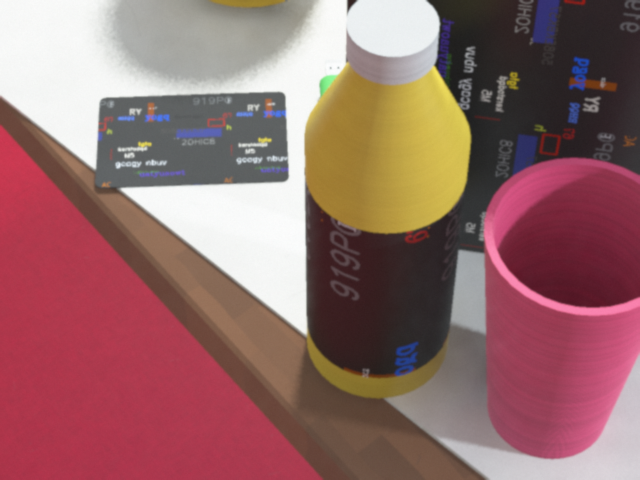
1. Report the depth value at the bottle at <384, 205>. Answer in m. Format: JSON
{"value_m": 0.542}
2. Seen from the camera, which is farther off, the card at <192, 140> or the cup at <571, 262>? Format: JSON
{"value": "card"}
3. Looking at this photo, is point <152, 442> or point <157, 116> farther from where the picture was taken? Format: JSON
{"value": "point <152, 442>"}
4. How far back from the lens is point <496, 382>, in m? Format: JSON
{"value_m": 0.600}
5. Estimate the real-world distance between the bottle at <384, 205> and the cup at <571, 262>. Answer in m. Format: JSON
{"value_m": 0.098}
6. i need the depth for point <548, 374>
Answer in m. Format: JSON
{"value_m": 0.566}
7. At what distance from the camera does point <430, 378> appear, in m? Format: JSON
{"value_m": 0.645}
